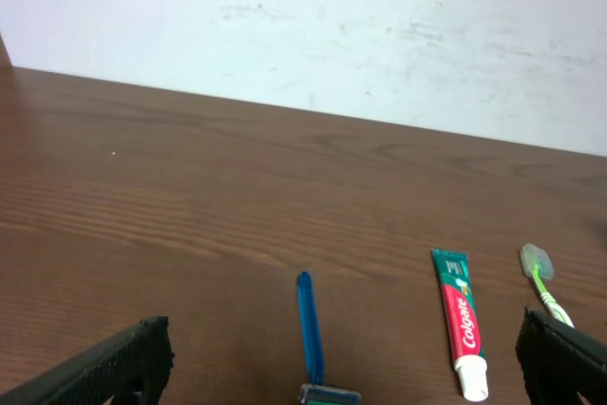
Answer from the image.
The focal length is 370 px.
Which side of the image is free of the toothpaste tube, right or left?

left

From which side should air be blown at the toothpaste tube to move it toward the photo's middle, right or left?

right

